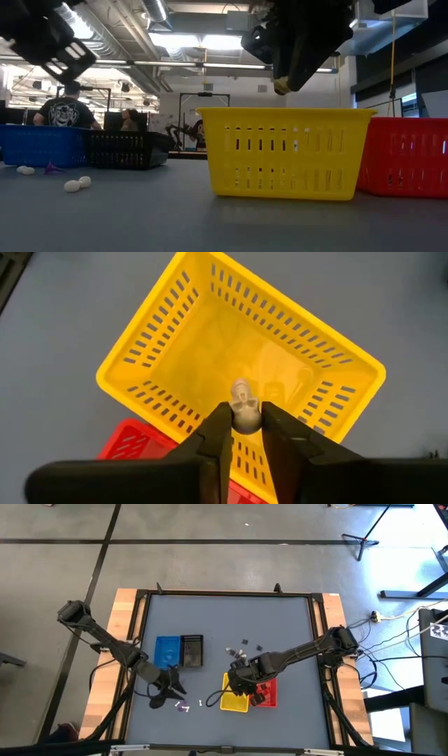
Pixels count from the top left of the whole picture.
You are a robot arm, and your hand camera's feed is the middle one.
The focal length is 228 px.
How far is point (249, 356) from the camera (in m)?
0.199
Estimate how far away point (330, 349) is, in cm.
15.7
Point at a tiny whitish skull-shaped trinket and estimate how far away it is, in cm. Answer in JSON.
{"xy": [245, 409], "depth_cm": 10.0}
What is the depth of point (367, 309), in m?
0.204
